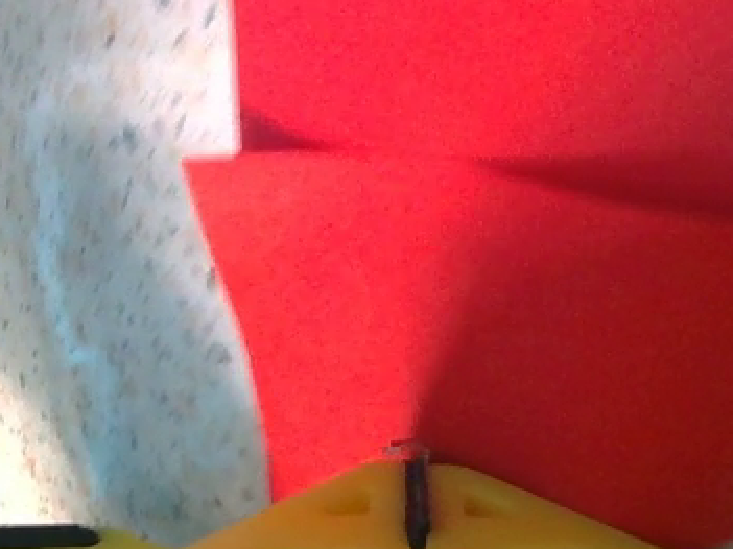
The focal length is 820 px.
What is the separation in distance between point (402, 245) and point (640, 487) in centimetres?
3.4

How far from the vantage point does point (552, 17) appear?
70 millimetres

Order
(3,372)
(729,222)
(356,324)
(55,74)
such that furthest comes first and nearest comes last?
1. (3,372)
2. (55,74)
3. (356,324)
4. (729,222)

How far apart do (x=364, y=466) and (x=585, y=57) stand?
0.049 m

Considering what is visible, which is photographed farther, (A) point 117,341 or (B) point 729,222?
(A) point 117,341

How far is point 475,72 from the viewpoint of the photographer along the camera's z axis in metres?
0.077

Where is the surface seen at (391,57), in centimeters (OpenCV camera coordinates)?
(0.3, -2.3, 8.5)

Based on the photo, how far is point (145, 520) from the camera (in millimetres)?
167

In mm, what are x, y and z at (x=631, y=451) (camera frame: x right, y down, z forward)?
(24, 16, 73)

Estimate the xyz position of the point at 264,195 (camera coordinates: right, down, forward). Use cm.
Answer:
(-1.3, -1.0, 10.6)

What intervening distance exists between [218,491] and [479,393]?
69mm

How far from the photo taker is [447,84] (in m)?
0.080

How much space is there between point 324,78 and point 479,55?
2.4 centimetres

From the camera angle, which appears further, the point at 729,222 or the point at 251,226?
the point at 251,226

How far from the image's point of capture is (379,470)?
8.8cm

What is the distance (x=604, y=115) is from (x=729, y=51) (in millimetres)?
12

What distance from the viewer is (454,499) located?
8.2 centimetres

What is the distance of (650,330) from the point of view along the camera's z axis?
0.226 feet

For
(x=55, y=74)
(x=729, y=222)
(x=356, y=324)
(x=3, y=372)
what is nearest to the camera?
(x=729, y=222)

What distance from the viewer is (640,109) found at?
6.5cm

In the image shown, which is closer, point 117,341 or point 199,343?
point 199,343

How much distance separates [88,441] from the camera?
181mm

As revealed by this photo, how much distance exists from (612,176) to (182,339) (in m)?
0.088
